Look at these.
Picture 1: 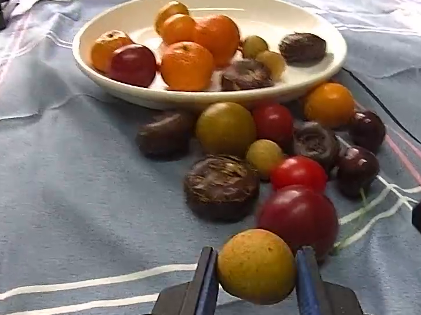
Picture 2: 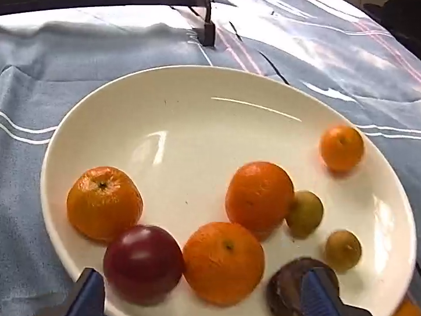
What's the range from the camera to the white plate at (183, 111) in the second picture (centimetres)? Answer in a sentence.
It's 29.3 cm away.
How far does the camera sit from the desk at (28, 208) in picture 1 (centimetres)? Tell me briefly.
Maybe 18.5 cm.
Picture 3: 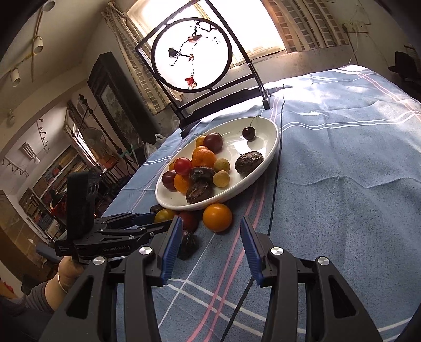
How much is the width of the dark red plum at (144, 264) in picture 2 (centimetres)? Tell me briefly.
The dark red plum at (144, 264) in picture 2: about 4.0 cm.
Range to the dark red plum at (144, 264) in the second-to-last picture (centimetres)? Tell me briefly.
Close to 16.4 cm.
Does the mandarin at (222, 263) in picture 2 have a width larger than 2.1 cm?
yep
